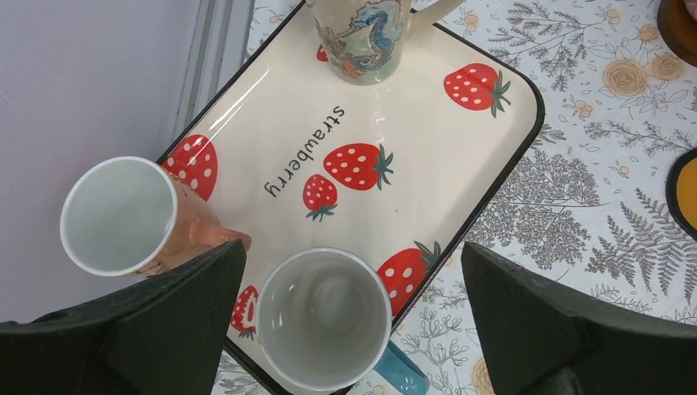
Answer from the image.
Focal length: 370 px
<question>how much behind the point at (166, 326) is the point at (520, 56)
A) 10.8in
B) 7.2in</question>
<answer>A</answer>
<question>how much behind the point at (144, 382) is the point at (565, 188)
A) 9.8in
B) 17.1in
C) 30.0in</question>
<answer>A</answer>
<question>What's the depth of the strawberry tray at (422, 139) in this frame?
A) 26.2in
B) 13.8in</question>
<answer>B</answer>
<question>Camera-to-point at (432, 65) range?
A) 6.6in
B) 3.0in
C) 14.5in
D) 1.4in</question>
<answer>C</answer>
<question>Camera distance of the point at (386, 242)?
A) 13.0in
B) 7.9in</question>
<answer>A</answer>
<question>what's the real distance the strawberry tray at (422, 139) to the point at (386, 242)
A) 4.1in
B) 6.4in</question>
<answer>A</answer>
